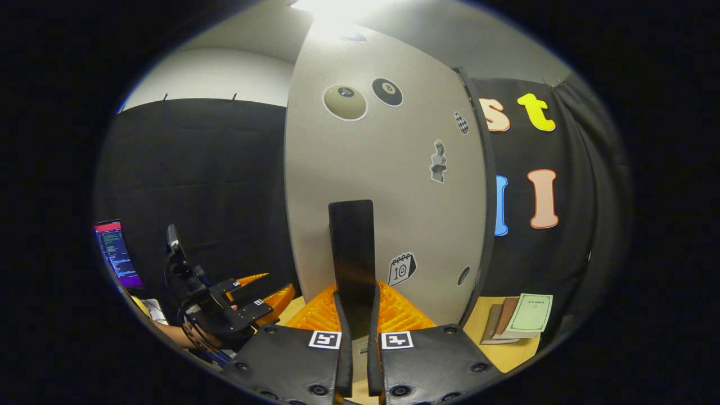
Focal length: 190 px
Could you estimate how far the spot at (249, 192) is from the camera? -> 0.780 meters
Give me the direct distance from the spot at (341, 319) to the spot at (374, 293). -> 0.044 meters
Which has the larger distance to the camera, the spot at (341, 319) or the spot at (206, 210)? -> the spot at (206, 210)
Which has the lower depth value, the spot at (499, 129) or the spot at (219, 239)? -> the spot at (499, 129)
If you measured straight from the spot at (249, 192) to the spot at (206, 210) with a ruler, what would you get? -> 0.260 meters
